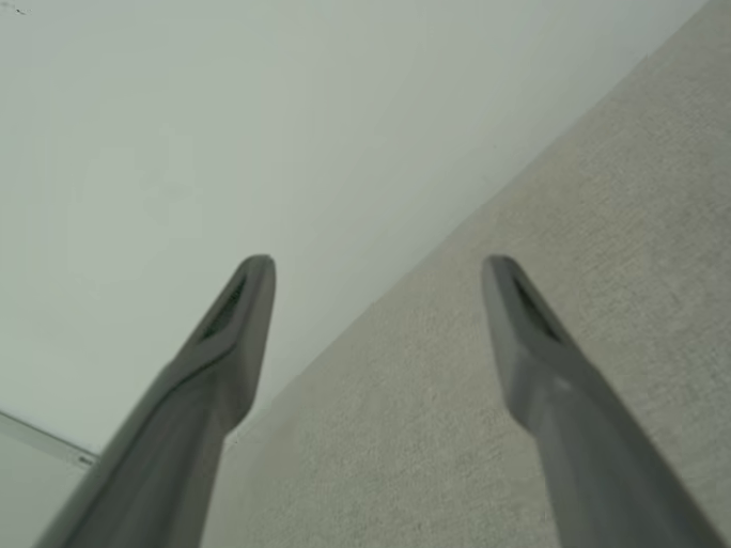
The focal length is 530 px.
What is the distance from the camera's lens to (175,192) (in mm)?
707

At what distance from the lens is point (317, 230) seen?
716 mm

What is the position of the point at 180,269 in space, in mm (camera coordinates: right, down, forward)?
(-276, -7, 784)

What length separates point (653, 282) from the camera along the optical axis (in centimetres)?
25.3

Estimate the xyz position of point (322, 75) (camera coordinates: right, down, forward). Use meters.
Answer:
(-0.050, -0.230, 0.594)

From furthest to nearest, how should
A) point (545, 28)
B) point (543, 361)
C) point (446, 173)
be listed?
point (446, 173), point (545, 28), point (543, 361)

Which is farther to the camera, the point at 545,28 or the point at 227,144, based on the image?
the point at 227,144

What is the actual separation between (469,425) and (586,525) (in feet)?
0.814

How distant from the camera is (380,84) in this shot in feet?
1.946

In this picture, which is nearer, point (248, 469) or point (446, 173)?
point (248, 469)

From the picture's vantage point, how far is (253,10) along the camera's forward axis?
0.561m

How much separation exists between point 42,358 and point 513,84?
2.942ft

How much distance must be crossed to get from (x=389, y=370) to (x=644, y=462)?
36.3 centimetres

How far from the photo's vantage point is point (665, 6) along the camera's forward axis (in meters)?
0.512

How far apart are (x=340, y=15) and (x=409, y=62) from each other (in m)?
0.091

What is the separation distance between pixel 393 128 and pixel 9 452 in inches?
37.41

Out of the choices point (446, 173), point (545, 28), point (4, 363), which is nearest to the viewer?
point (545, 28)

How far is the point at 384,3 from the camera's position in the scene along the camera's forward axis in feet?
1.782

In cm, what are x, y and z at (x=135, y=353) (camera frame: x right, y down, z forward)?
(-38.9, 13.3, 89.7)

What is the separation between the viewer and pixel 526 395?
0.085m

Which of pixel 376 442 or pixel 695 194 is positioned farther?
pixel 376 442

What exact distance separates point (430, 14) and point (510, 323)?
21.25 inches

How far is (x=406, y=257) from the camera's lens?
28.51 inches
